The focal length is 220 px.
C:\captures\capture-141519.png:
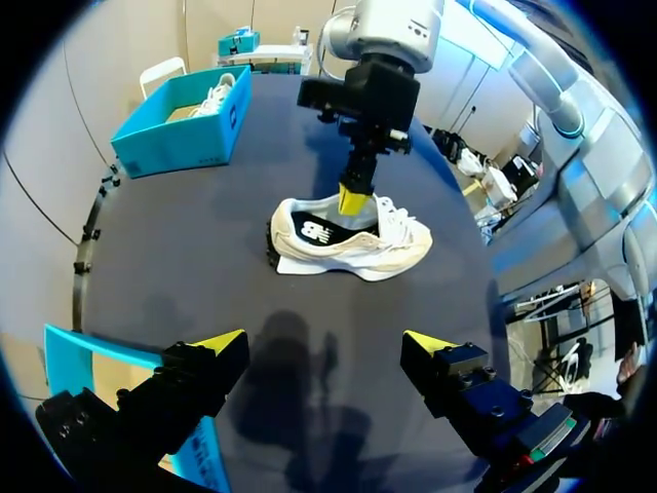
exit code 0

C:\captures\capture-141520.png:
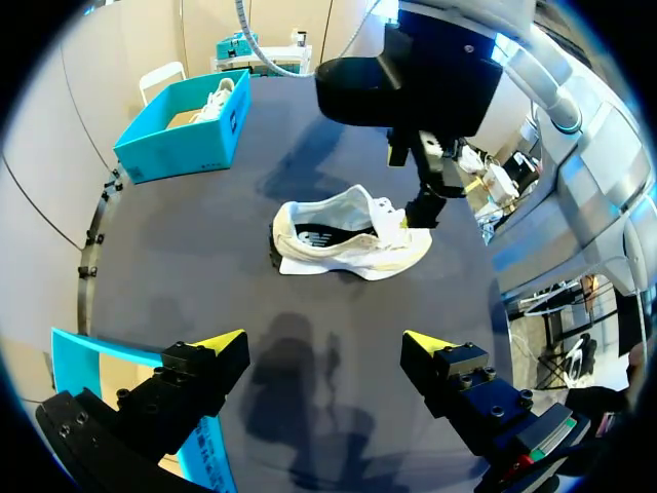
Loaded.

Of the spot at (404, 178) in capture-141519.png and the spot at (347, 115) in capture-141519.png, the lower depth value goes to the spot at (347, 115) in capture-141519.png.
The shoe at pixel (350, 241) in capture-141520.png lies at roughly 29.1 cm from the camera.
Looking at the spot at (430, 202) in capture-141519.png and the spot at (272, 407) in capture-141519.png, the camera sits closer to the spot at (272, 407) in capture-141519.png.
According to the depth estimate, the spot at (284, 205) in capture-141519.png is 26.9 cm from the camera.
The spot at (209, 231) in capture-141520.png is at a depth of 37.5 cm.
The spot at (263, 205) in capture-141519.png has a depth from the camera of 40.2 cm.
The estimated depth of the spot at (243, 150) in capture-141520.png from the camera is 48.1 cm.
